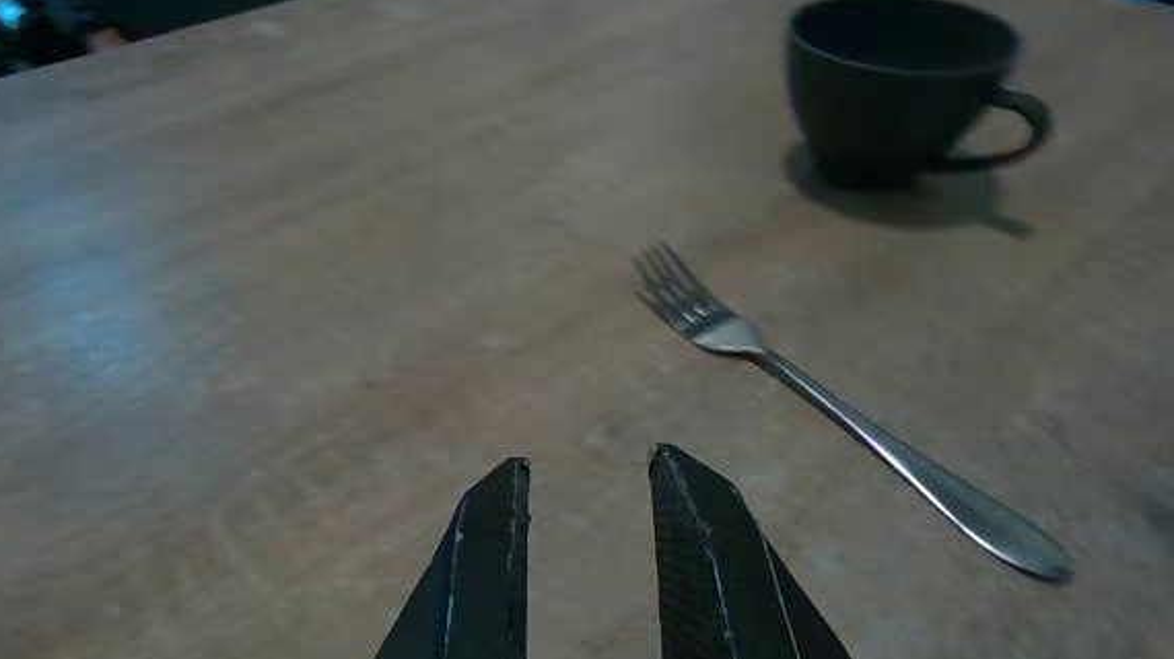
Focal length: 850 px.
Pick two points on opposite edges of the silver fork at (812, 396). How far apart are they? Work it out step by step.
True size ≈ 19.3 cm
Opposite edges: (635, 261), (1056, 582)
Apparent size = √((1056 − 635)² + (582 − 261)²) = 529 px
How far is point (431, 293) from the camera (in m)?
0.35
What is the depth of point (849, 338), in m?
0.32
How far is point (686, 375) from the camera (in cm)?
30.8
